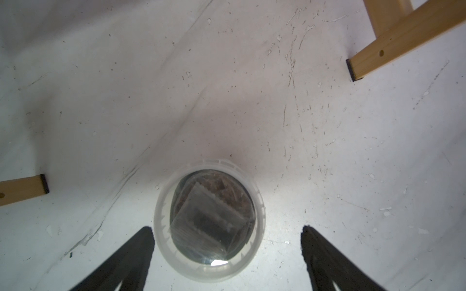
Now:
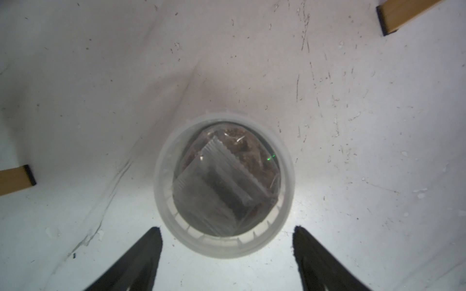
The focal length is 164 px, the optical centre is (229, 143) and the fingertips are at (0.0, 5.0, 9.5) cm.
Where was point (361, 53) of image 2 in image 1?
[335, 92]
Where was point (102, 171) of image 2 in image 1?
[109, 175]
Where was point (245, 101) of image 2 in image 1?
[241, 123]
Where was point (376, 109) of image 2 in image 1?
[348, 138]
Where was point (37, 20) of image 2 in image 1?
[72, 43]
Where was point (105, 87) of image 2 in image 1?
[123, 102]
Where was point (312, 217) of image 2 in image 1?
[295, 228]
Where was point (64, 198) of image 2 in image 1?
[70, 199]
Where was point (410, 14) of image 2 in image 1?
[372, 67]
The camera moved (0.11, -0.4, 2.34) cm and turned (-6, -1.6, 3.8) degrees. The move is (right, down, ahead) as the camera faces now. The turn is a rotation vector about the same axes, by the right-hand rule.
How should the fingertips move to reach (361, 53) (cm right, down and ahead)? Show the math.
Same point in image 1: (335, 92)
Lens distortion: small
Without the rotation = (335, 92) rotated by (6, 1.6, -3.8) degrees = (342, 64)
Parallax in x = 342 - 361 = -19 px
Pixels from centre = 342 - 229 = 113 px
Depth = (focal length * move right - pixels from centre * move ahead) / parallax = (164 * 0.11 - 113 * 2.34) / (-19) = (18.04 - 264.42) / (-19) = -246.38 / (-19) = 13.0 cm
Right of the camera ~ 10.5 cm
Down from the camera ~ -6.8 cm
From the fingertips = (right, down, depth) - fingertips = (10.5, -6.8, 13.0) - (0.0, 5.0, 9.5) = (10.5, -11.8, 3.5) cm
Between the fingers? no
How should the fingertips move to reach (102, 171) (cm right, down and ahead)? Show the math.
Same point in image 1: (109, 175)
Lens distortion: small
Without the rotation = (109, 175) rotated by (6, 1.6, -3.8) degrees = (120, 164)
Parallax in x = 120 - 102 = 18 px
Pixels from centre = 120 - 229 = -109 px
Depth = (focal length * move right - pixels from centre * move ahead) / parallax = (164 * 0.11 - (-109) * 2.34) / 18 = (18.04 - (-255.06)) / 18 = 273.1 / 18 = 15.2 cm
Right of the camera ~ -11.8 cm
Down from the camera ~ 2.4 cm
From the fingertips = (right, down, depth) - fingertips = (-11.8, 2.4, 15.2) - (0.0, 5.0, 9.5) = (-11.8, -2.6, 5.7) cm
Between the fingers? no
